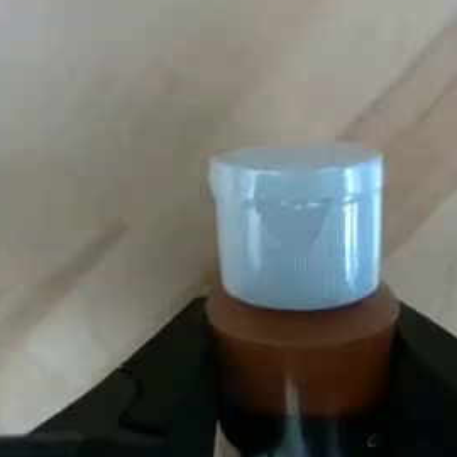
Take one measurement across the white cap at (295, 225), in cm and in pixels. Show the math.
Real size ≈ 2.5 cm
Edge pixels: (217, 225), (379, 225)
Size in the image = 379 - 217 = 162 px
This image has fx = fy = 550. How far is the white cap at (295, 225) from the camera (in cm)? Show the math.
Depth = focal length × real size / size in the image = 550 × 2.5 / 162 = 8.5 cm
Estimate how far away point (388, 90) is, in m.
0.105
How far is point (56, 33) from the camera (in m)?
0.097
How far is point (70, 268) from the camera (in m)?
0.108
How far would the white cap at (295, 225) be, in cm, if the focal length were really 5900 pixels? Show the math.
Depth = focal length × real size / size in the image = 5900 × 2.5 / 162 = 91.0 cm
